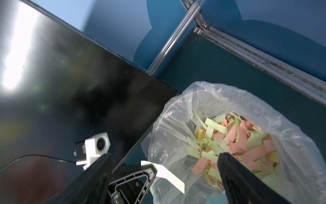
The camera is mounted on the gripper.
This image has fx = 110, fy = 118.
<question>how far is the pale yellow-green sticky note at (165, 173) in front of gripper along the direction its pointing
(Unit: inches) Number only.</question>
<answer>2.0</answer>
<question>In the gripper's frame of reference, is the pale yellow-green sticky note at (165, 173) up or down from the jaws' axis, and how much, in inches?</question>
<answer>down 3.9</answer>
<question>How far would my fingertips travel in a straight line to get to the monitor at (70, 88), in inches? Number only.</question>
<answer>8.9</answer>
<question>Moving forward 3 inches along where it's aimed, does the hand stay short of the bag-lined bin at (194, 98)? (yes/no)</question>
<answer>yes</answer>
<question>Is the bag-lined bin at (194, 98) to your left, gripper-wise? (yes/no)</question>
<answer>no</answer>
